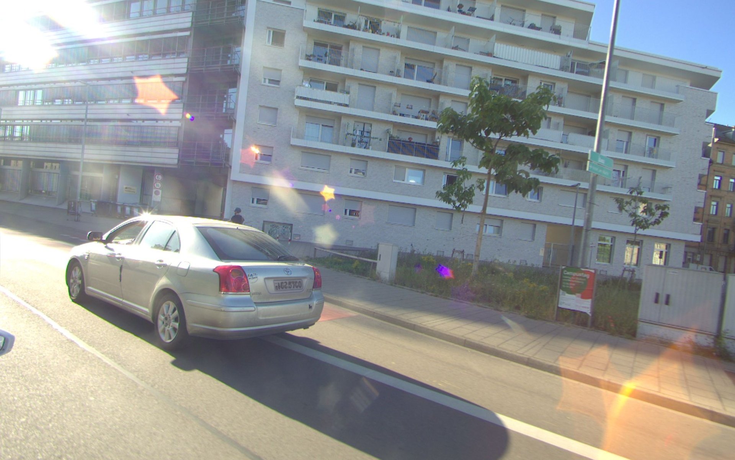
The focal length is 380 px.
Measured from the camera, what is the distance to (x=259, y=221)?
28.5 metres

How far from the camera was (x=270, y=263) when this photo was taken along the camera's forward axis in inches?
166

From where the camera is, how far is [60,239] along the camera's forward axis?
14.9m

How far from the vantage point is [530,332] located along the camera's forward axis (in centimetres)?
692

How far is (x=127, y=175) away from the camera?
32738 mm

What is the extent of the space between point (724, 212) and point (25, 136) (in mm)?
83043

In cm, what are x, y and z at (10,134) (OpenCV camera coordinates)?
(-3463, -980, 3650)

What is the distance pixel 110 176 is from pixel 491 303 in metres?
34.3

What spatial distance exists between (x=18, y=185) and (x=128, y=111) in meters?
18.1

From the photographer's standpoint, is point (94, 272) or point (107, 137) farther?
point (107, 137)

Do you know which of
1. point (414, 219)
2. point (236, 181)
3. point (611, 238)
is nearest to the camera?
point (236, 181)

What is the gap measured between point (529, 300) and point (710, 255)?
60.6 metres

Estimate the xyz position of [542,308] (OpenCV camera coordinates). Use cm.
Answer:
(418, 158, 912)

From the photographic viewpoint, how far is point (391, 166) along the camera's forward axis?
95.9ft

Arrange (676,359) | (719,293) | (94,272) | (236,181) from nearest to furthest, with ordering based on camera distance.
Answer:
(94,272) → (676,359) → (719,293) → (236,181)

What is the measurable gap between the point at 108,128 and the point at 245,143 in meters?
13.0

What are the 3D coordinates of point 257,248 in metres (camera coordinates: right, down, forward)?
(-1.33, 0.10, 4.52)

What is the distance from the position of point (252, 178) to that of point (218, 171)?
11.0 ft

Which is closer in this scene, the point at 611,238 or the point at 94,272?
the point at 94,272

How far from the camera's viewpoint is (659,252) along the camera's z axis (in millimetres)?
38030

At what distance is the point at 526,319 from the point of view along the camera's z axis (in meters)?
7.97

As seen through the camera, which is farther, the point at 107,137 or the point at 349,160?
the point at 107,137

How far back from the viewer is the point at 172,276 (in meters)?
4.20
